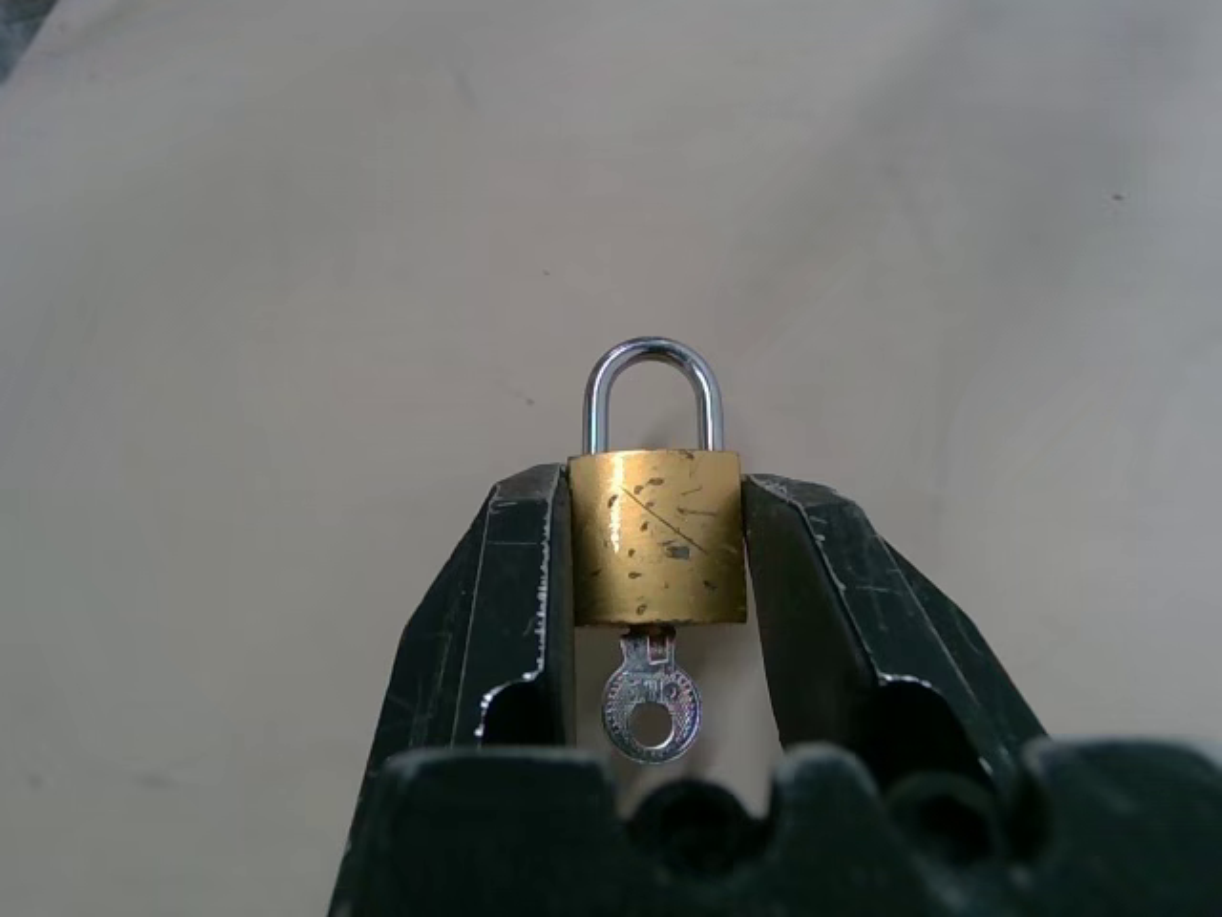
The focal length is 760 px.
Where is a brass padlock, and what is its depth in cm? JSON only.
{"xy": [659, 564], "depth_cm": 9.3}
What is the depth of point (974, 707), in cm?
6.1
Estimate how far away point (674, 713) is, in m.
0.095
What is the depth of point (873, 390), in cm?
12.4
